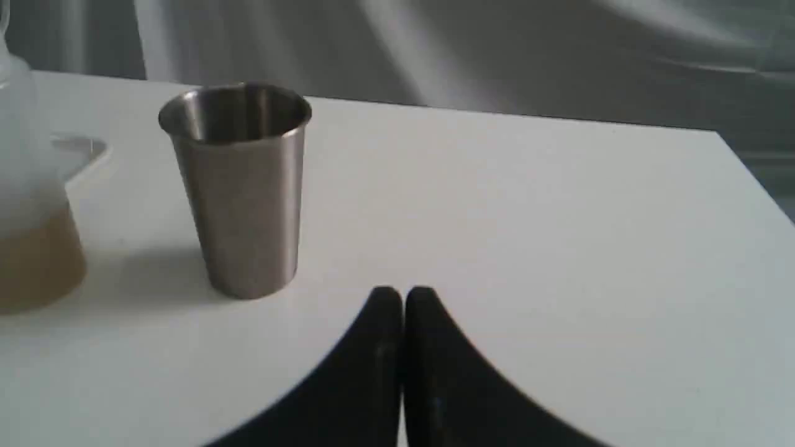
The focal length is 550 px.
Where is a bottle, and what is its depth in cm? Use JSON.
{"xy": [31, 249], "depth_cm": 34.1}
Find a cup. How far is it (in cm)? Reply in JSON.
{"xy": [240, 185], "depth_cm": 32.3}
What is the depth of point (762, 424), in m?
0.33
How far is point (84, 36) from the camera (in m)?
1.26
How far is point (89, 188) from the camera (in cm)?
47.3
